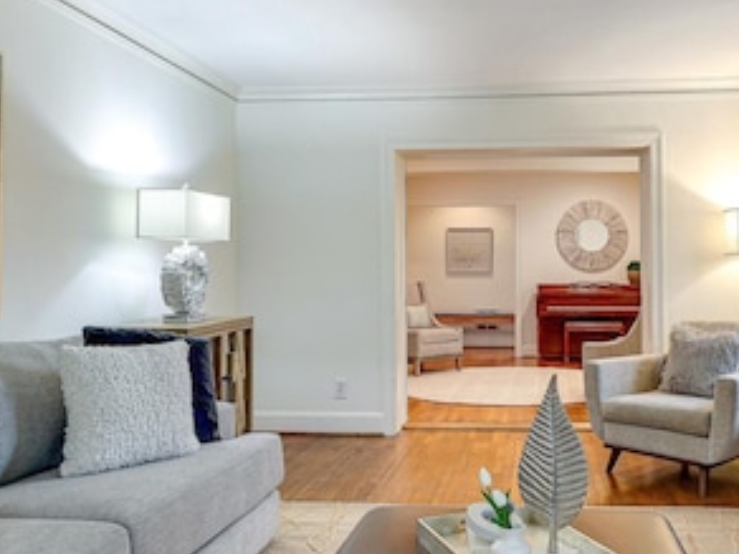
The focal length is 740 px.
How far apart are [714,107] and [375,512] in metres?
3.67

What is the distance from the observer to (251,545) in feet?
9.55

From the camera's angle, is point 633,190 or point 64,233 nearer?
point 64,233

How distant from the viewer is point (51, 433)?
9.03ft

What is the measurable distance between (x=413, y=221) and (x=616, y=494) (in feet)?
22.9

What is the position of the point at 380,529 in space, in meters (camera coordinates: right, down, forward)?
(0.05, 0.74, 2.20)

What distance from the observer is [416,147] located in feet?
16.9

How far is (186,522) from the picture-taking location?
2424 millimetres

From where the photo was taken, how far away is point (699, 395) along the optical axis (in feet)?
12.5

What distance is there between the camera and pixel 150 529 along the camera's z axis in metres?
2.25

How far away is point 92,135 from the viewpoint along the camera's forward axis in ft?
12.4

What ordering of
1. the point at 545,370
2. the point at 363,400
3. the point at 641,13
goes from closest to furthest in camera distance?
the point at 641,13
the point at 363,400
the point at 545,370

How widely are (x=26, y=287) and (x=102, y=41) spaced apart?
1.29 meters

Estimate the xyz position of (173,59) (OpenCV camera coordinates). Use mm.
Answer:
(-1077, -1241, 4446)

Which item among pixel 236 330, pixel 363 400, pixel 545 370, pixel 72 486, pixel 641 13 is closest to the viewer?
pixel 72 486

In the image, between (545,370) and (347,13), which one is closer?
(347,13)

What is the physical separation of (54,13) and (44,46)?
17 cm

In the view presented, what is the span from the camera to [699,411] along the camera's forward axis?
3.51 m

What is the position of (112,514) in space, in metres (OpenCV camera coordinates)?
(-0.69, 0.66, 2.23)

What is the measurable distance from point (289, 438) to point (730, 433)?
9.54ft

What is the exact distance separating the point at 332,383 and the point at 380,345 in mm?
436

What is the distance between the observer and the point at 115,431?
2.67m

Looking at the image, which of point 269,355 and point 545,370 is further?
point 545,370
